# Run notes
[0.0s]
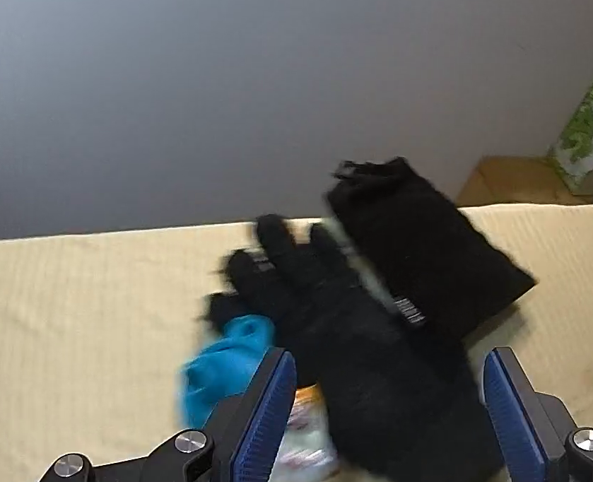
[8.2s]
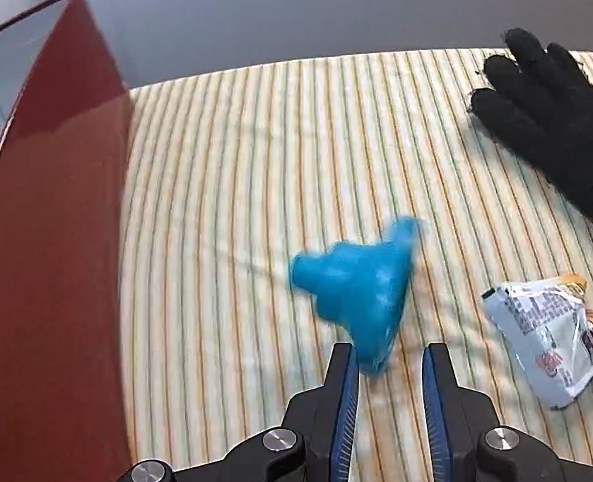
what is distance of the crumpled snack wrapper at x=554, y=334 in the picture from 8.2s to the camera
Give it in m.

0.157 m.

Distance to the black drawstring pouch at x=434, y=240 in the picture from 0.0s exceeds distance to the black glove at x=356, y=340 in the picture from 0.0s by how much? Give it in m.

0.042 m.

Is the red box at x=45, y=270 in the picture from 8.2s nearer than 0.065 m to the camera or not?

No.

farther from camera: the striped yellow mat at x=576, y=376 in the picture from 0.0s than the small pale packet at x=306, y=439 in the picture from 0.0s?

Yes.

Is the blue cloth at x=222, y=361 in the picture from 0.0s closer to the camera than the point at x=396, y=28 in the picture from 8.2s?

Yes.

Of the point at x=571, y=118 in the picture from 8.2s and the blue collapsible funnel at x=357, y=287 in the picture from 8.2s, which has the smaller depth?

The blue collapsible funnel at x=357, y=287 in the picture from 8.2s.

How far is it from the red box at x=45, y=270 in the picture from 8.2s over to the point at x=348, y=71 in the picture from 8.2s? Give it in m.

0.216 m.

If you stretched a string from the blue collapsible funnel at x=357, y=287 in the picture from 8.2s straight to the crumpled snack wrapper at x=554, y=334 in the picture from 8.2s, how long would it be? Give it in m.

0.094 m.

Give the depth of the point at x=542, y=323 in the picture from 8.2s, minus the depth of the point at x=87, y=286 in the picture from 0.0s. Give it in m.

-0.099 m.

